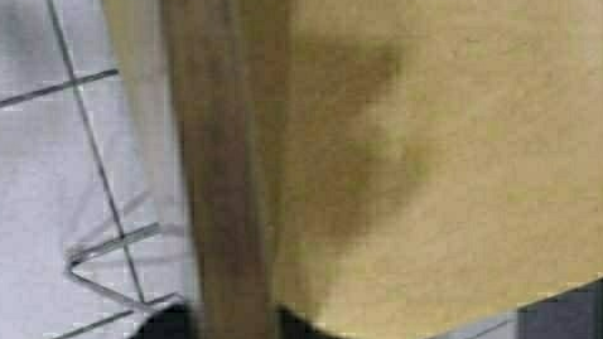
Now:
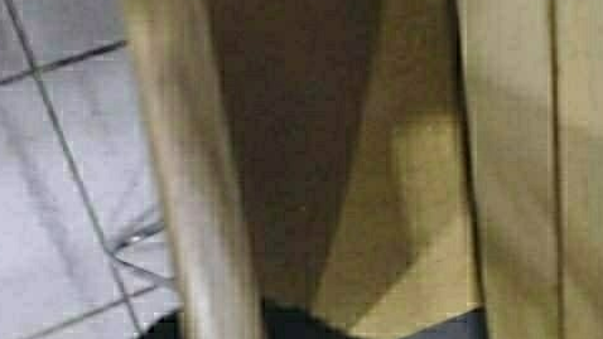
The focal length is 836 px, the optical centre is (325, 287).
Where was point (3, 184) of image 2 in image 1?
[127, 147]
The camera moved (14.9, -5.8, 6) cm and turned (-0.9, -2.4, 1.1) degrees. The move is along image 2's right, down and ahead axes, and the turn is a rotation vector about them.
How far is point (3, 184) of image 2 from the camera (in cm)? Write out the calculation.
Same point in image 1: (127, 147)
Lens distortion: small
Corrected for the turn = (127, 147) rotated by (0.9, 2.4, -1.1) degrees = (160, 138)
Shift in x = 160 - 3 = 157 px
Pixels from centre = 160 - 325 = -165 px
Depth = (focal length * move right - pixels from centre * move ahead) / shift = (836 * 14.9 - (-165) * 6) / 157 = (12456.4 - (-990)) / 157 = 13446.4 / 157 = 85.6 cm
